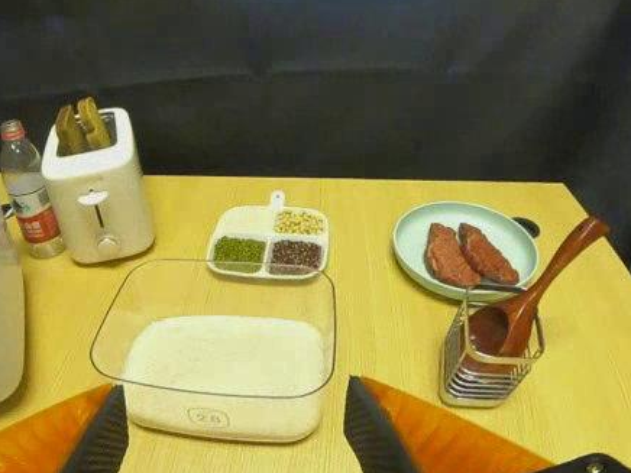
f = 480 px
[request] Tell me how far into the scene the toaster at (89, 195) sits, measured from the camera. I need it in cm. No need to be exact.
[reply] Roughly 53 centimetres.
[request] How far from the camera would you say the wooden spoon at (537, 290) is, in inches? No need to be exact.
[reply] Roughly 16 inches.
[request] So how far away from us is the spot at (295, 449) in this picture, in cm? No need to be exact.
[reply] Roughly 39 centimetres.
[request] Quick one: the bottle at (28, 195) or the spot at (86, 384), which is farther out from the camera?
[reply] The bottle at (28, 195).
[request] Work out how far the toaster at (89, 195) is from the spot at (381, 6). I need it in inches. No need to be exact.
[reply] Roughly 24 inches.
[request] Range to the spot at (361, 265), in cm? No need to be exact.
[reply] Roughly 63 centimetres.
